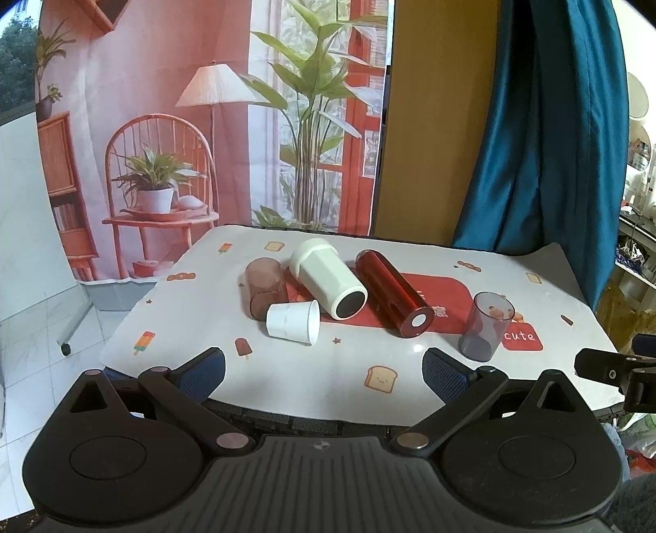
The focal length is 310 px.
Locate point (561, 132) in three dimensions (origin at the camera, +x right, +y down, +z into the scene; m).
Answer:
(0.502, -0.307, 0.445)

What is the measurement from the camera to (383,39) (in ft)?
2.161

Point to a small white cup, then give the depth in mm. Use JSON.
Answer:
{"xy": [293, 321], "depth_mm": 421}

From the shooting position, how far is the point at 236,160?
846 mm

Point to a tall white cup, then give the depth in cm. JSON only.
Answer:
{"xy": [328, 284], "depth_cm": 47.5}

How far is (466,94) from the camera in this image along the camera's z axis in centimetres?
58.8

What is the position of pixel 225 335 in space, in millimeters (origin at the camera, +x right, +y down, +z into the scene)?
(-151, 89, 449)

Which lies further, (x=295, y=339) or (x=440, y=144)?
(x=440, y=144)

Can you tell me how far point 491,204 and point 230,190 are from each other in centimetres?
75.0

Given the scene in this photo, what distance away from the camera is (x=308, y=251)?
1.710ft

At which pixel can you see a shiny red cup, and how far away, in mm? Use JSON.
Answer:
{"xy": [394, 299], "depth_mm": 480}

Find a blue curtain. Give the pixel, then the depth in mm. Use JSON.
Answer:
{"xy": [545, 144], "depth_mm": 493}

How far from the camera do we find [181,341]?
1.408 feet

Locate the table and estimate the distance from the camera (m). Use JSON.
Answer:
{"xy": [312, 369], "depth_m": 0.409}

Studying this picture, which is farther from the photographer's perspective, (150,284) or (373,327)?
(150,284)

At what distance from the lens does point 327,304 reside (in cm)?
47.2

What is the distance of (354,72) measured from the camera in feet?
2.351

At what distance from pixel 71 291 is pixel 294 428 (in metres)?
1.504

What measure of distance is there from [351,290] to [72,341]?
1.310 metres

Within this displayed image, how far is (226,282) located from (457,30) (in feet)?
2.657

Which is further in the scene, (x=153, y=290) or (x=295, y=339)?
(x=153, y=290)

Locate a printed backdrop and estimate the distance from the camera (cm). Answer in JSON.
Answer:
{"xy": [205, 123], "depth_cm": 76.6}

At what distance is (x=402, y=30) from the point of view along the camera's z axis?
2.001ft
